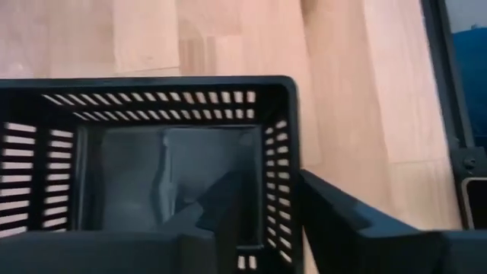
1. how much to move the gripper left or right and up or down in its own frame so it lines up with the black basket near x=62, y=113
left 119mm and up 20mm
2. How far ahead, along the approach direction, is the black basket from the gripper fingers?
44mm
